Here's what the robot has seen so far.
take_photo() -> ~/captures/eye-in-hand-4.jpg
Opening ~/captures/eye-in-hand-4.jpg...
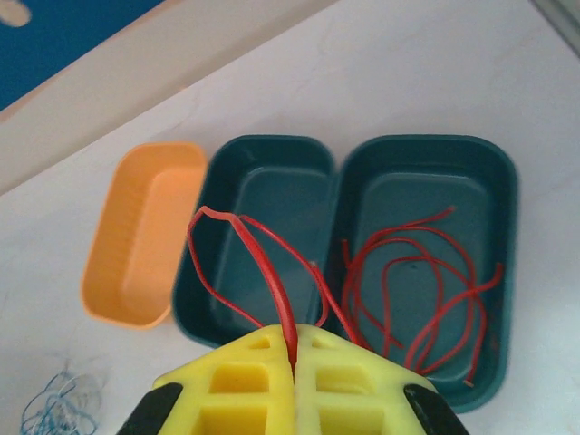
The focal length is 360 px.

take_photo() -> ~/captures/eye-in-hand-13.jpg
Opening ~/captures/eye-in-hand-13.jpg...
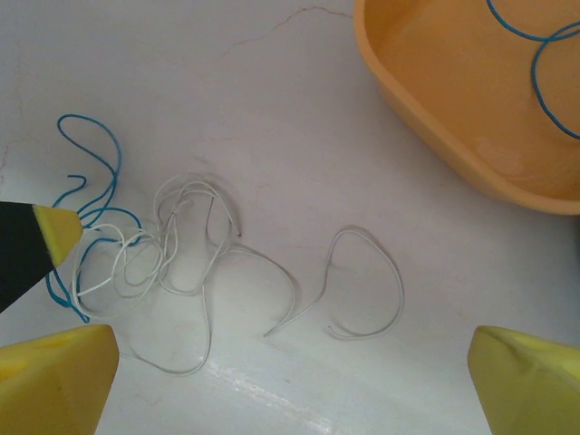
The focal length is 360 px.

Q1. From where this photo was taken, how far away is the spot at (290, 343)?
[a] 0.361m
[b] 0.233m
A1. b

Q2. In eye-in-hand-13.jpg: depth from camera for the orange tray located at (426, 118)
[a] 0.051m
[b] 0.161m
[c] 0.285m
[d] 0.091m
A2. b

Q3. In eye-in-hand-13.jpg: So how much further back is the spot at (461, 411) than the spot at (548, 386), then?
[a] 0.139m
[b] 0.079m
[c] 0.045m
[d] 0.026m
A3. a

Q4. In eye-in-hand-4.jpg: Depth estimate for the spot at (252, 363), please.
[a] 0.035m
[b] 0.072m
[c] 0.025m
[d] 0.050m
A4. b

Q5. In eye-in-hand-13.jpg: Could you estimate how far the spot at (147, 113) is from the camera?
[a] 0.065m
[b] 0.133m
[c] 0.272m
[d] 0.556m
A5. c

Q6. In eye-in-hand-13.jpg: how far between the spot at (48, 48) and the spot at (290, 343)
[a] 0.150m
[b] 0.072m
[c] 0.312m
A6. c

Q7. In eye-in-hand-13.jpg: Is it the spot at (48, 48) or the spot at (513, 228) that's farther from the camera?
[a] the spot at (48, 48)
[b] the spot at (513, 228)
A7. a

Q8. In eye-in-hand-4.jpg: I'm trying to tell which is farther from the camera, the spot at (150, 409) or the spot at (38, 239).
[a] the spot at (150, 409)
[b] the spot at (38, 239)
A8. b

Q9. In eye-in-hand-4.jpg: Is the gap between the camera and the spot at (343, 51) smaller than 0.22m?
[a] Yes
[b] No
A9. b

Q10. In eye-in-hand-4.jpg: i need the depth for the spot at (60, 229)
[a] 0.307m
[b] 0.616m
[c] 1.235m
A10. b

